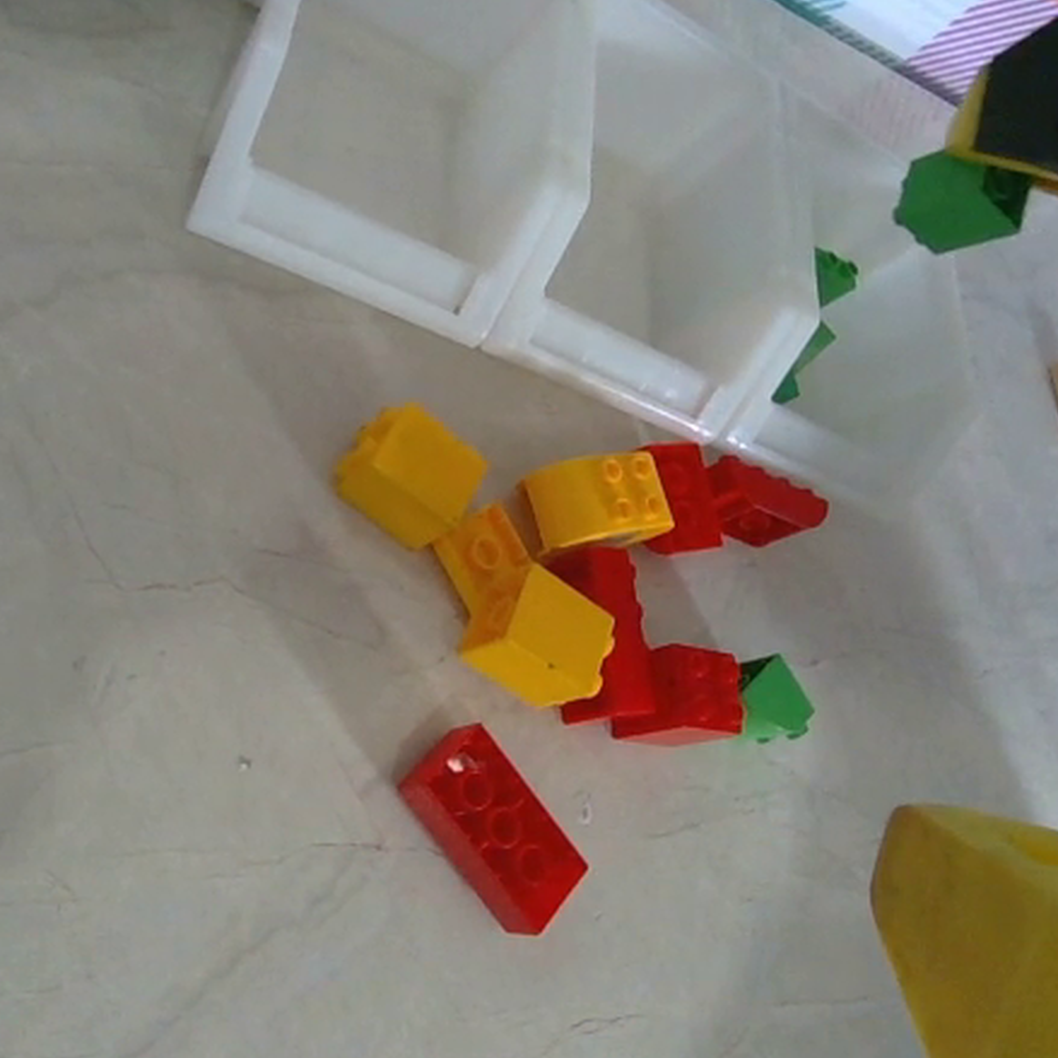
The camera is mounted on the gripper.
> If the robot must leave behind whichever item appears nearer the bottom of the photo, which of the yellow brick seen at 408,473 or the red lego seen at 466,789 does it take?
the yellow brick
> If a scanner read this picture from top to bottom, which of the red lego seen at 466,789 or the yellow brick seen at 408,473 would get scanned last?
the red lego
